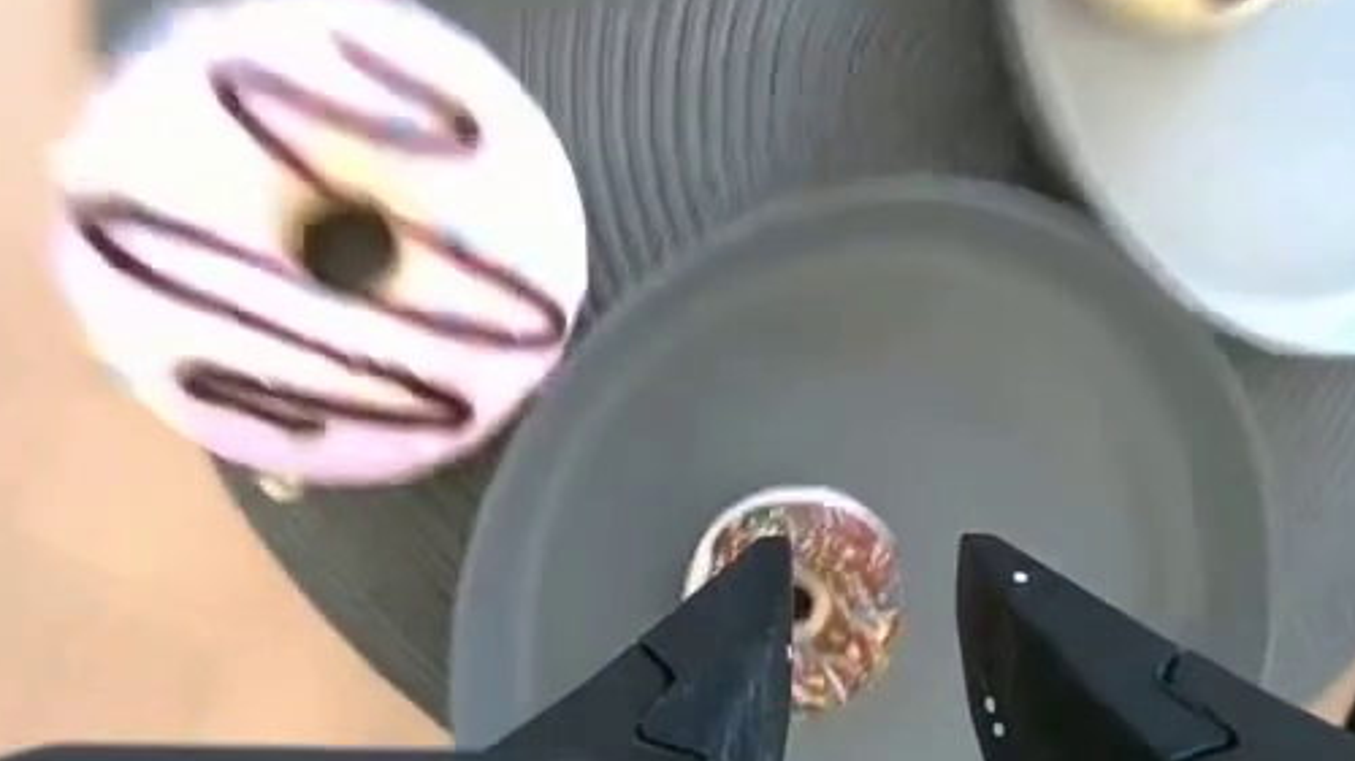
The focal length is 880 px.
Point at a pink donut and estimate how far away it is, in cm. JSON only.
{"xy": [310, 125], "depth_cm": 14.1}
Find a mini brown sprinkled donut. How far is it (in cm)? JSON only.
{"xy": [841, 540], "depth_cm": 18.7}
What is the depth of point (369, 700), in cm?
18.0
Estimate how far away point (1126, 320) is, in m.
0.210
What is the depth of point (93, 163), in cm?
13.3
